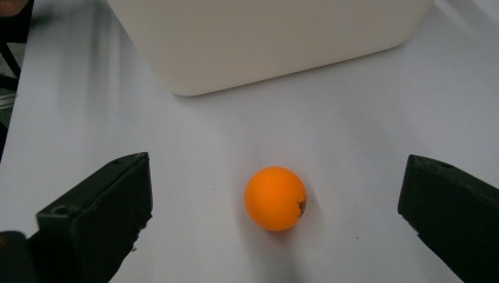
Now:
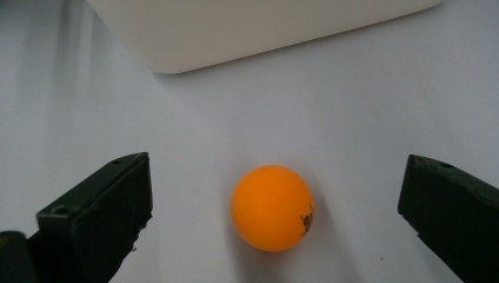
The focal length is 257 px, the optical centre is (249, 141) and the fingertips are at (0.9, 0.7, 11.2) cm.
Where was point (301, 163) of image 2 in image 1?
[297, 166]
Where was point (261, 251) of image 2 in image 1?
[267, 231]
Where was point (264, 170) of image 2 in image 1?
[269, 169]
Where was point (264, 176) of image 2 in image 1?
[270, 174]
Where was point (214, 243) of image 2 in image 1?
[229, 228]
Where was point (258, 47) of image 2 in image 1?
[261, 75]
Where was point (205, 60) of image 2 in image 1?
[218, 85]
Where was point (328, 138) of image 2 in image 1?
[320, 146]
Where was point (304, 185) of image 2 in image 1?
[299, 181]
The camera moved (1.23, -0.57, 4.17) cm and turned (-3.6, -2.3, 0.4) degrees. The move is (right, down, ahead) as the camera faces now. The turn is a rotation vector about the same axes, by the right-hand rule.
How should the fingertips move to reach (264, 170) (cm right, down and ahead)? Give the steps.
Match in image 1: (269, 169)
Lens distortion: small
Corrected for the turn = (269, 169) rotated by (3.6, 2.3, -0.4) degrees = (279, 153)
Disparity in y = 153 - 170 = -17 px
Pixels from centre = 153 - 141 = 12 px
Depth = (focal length * move down - pixels from centre * move ahead) / disparity = (257 * (-0.57) - 12 * 4.17) / (-17) = (-146.49 - 50.04) / (-17) = -196.53 / (-17) = 11.6 cm
Right of the camera = (x - centre x) * depth / focal length = (264 - 249) * 11.6 / 257 = 0.7 cm
Down from the camera = (y - centre y) * depth / focal length = (170 - 141) * 11.6 / 257 = 1.3 cm
From the fingertips = (right, down, depth) - fingertips = (0.7, 1.3, 11.6) - (0.9, 0.7, 11.2) = (-0.2, 0.6, 0.4) cm
Between the fingers? yes
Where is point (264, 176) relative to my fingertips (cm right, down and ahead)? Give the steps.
Match in image 1: (270, 174)
Lens distortion: small
Corrected for the turn = (270, 174) rotated by (3.6, 2.3, -0.4) degrees = (280, 158)
Disparity in y = 158 - 176 = -18 px
Pixels from centre = 158 - 141 = 17 px
Depth = (focal length * move down - pixels from centre * move ahead) / disparity = (257 * (-0.57) - 17 * 4.17) / (-18) = (-146.49 - 70.89) / (-18) = -217.38 / (-18) = 12.1 cm
Right of the camera = (x - centre x) * depth / focal length = (264 - 249) * 12.1 / 257 = 0.7 cm
Down from the camera = (y - centre y) * depth / focal length = (176 - 141) * 12.1 / 257 = 1.6 cm
From the fingertips = (right, down, depth) - fingertips = (0.7, 1.6, 12.1) - (0.9, 0.7, 11.2) = (-0.2, 0.9, 0.9) cm
Between the fingers? maybe
